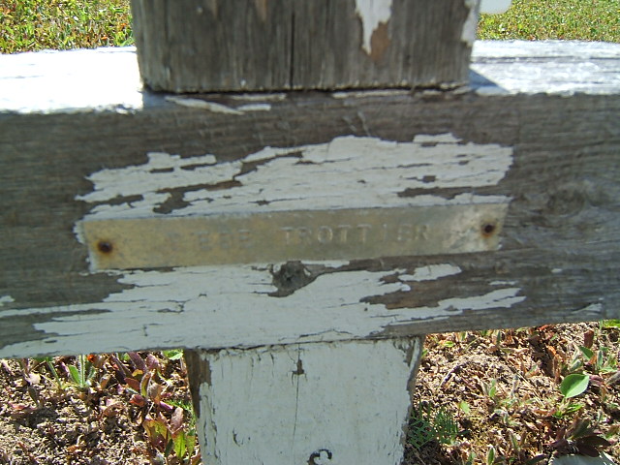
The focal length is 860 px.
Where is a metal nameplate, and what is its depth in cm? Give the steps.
Location: (294, 235)
Edge pixels: (88, 244), (501, 227)
Size in pixels = sqrt((501 - 88)^2 + (244 - 227)^2) = 413 px
Real size ≈ 12.0 cm
Depth = focal length * real size / size in pixels = 860 * 12.0 / 413 = 25.0 cm
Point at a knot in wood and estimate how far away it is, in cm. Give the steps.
Location: (291, 278)
Edge pixels: (269, 294), (308, 269)
Size in pixels = sqrt((308 - 269)^2 + (294 - 269)^2) = 46 px
Real size ≈ 1.4 cm
Depth = focal length * real size / size in pixels = 860 * 1.4 / 46 = 26.2 cm
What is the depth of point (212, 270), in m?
0.256
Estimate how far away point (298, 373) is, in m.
0.293
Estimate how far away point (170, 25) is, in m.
0.223
